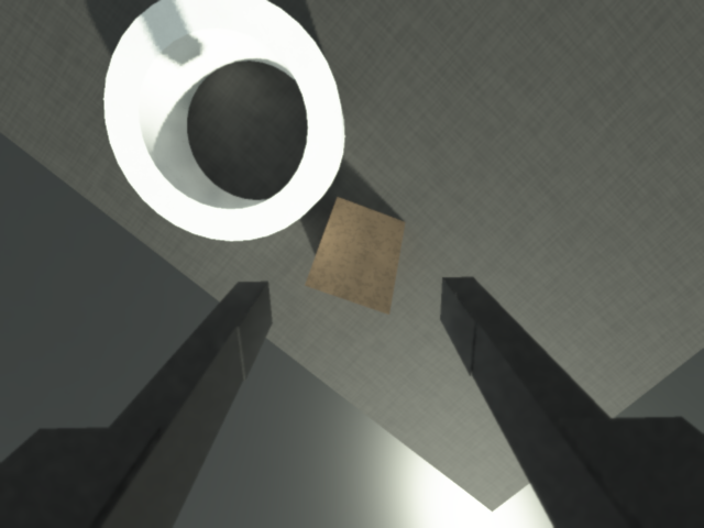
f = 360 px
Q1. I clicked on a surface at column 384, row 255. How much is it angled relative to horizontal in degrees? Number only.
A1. 54

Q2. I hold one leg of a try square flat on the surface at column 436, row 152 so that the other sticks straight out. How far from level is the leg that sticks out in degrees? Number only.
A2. 90

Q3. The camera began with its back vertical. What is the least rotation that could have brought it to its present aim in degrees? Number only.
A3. 75

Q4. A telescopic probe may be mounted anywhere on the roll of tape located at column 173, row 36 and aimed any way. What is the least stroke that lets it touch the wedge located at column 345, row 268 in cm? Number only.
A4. 0.7

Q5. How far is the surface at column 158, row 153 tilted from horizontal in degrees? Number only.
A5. 90

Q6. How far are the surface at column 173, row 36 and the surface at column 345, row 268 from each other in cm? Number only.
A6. 12.8

